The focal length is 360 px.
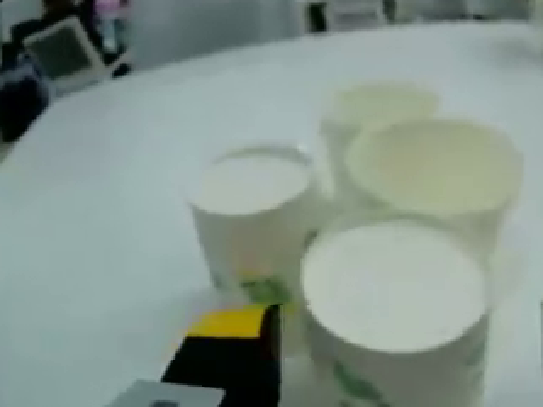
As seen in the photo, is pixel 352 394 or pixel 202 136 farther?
pixel 202 136

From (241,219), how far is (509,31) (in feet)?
3.65

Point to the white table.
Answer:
(60, 228)

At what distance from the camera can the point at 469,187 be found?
126 millimetres

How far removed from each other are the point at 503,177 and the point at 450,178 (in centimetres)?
2.2

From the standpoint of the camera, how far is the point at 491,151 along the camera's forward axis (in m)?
0.13

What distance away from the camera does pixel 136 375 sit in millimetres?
173

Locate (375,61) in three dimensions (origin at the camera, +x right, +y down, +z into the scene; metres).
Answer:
(0.180, -0.256, 0.599)

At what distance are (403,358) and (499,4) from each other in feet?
4.92

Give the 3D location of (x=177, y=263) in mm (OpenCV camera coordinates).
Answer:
(-67, 41, 243)

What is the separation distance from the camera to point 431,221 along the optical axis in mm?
110

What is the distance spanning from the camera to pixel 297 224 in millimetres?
135

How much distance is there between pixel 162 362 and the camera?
179mm

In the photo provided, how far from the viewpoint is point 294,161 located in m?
0.16

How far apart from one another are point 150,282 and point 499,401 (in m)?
0.21

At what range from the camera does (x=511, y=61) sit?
0.53m

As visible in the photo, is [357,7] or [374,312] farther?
[357,7]

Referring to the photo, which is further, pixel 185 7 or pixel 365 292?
pixel 185 7
